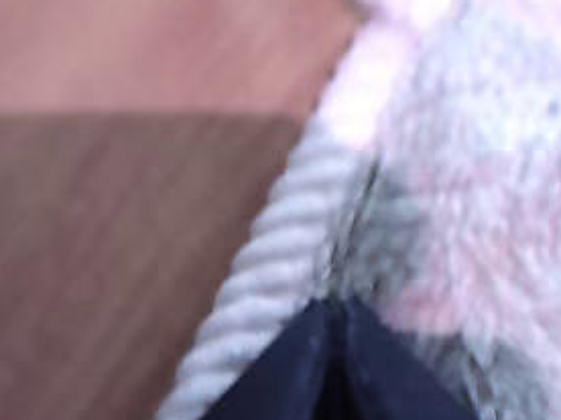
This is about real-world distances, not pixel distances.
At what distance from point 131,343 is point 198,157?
3.2 centimetres

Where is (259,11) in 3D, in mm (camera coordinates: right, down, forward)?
(-4, -36, 164)

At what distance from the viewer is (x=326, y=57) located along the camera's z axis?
160 mm

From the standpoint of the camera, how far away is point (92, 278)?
0.493 feet

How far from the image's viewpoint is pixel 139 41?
16.4 cm

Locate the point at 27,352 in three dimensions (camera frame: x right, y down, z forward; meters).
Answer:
(-0.039, 0.022, 0.147)

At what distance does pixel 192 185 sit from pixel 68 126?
2.5 centimetres

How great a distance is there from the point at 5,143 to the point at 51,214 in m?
0.016

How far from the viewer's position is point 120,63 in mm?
163

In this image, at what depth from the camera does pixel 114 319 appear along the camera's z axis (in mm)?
148

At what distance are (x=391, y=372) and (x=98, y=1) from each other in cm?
9.5

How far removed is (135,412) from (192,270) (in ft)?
0.076

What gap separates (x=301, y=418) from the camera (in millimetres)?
100

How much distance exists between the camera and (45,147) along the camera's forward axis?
159mm

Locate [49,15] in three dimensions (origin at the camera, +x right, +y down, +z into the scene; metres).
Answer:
(-0.042, -0.036, 0.167)

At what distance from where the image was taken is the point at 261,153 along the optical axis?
0.509ft

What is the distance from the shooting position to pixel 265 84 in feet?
0.522
